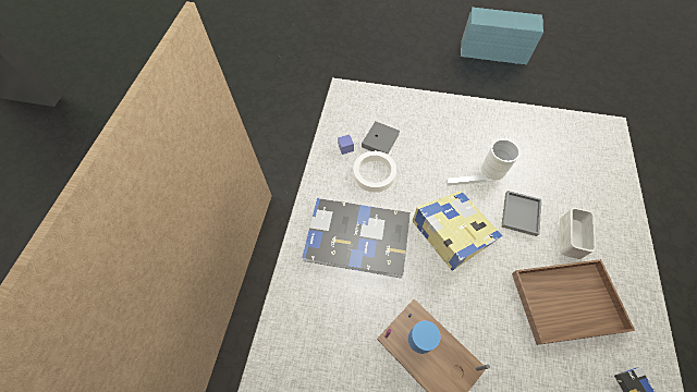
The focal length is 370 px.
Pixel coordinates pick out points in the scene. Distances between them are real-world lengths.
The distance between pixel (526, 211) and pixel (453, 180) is 172 mm.
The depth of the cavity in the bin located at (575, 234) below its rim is 43 mm.
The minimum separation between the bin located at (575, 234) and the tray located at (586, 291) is 11 mm.
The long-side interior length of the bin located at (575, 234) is 87 mm.
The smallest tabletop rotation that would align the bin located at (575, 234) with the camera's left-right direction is 75°.
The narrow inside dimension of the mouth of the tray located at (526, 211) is 67 mm.
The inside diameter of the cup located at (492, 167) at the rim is 57 mm.
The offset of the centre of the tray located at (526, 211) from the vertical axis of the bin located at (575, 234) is 111 mm.
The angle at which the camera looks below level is 61°.
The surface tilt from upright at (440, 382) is 90°.
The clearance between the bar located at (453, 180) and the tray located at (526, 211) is 50 mm.
